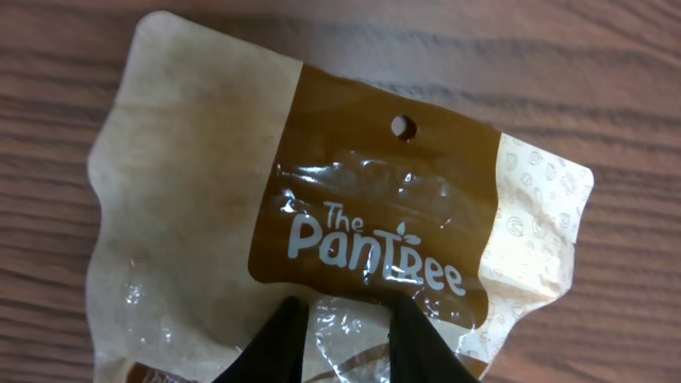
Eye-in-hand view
Prompt: Relative to the camera, what is the 3D location of the beige snack pouch? Give three values in mm along the axes x right, y down, z forward.
Response: -13, -2, 91

Prompt: Report x, y, z in mm for the brown header, relative to the camera, with axes x right, y down, z forward.
Response: 10, 4, 96

